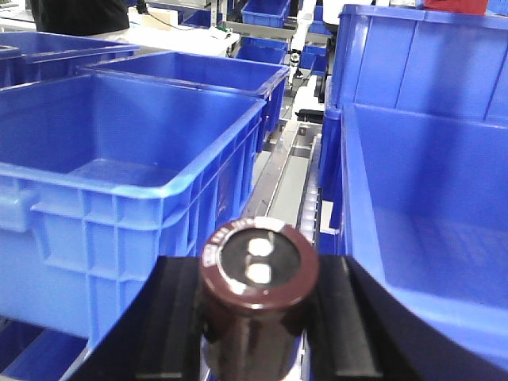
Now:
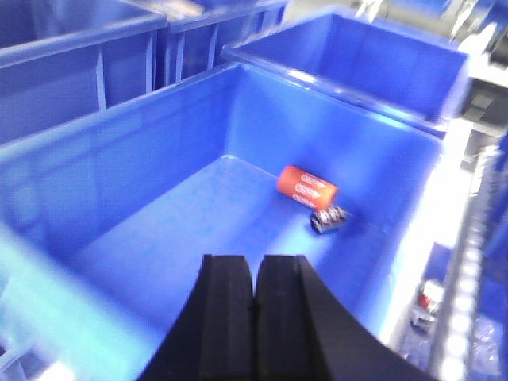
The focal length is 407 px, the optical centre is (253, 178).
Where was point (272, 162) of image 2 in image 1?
[141, 154]
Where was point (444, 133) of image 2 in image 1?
[262, 96]
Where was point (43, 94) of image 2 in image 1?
out of view
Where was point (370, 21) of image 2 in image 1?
[205, 54]
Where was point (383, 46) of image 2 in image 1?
[221, 71]
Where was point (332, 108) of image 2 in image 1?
[177, 94]
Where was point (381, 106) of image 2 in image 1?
[214, 87]
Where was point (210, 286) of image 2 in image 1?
on the gripper
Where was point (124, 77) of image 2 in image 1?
out of view
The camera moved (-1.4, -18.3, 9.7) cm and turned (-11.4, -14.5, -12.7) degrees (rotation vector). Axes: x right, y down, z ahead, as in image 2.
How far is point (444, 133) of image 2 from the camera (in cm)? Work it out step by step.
Same point in image 1: (262, 96)
Lens distortion: small
With the camera's turn undone = (262, 96) rotated by (11.4, 14.5, 12.7) degrees = (401, 18)
Shift in y = 18 - 133 = -115 px
Pixels from centre = 18 - 178 = -160 px
Depth = (focal length * move down - pixels from centre * move ahead) / shift = (407 * (-18.3) - (-160) * 9.7) / (-115) = (-7448.1 - (-1552)) / (-115) = -5896.1 / (-115) = 51.3 cm
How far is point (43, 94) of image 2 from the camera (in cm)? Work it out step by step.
Same point in image 1: out of view, so can't triangulate
Depth by eye: about 50.3 cm
